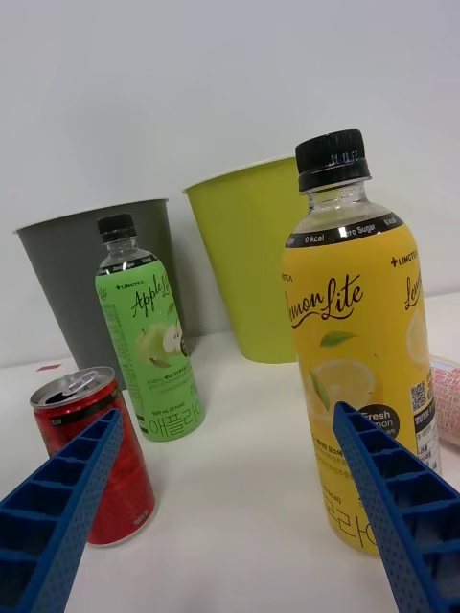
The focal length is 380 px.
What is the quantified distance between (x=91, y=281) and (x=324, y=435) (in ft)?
1.118

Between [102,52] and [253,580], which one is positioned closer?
[253,580]

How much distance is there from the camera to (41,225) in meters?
0.418

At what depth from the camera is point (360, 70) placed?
0.491 m

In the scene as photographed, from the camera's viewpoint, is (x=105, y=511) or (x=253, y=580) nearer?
(x=253, y=580)

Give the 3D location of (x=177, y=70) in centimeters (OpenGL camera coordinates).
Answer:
(-7.1, 33.2, -52.1)

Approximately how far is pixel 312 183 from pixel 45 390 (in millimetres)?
205

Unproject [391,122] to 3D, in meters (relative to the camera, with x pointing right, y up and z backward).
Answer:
(0.221, 0.252, -0.506)

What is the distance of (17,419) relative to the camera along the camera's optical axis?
47.7cm

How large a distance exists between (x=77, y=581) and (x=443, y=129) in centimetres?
61.9

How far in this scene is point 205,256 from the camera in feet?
1.983

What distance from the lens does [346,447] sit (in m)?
0.128

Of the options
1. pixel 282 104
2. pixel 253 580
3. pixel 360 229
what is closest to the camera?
pixel 360 229

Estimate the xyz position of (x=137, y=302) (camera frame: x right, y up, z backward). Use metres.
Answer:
(-0.076, 0.004, -0.314)

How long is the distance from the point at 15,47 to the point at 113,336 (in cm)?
50.0

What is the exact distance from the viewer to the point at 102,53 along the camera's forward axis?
526 mm

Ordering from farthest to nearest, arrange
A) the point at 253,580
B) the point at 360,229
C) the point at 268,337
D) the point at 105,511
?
the point at 268,337 > the point at 105,511 > the point at 253,580 > the point at 360,229

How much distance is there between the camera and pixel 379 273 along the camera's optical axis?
15.2 cm

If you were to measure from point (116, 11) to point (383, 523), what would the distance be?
646 millimetres

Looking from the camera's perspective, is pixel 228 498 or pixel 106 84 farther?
pixel 106 84

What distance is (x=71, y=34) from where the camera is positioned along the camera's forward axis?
52.3cm

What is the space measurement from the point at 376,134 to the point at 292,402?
0.389 metres

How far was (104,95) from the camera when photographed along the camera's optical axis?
1.782 feet
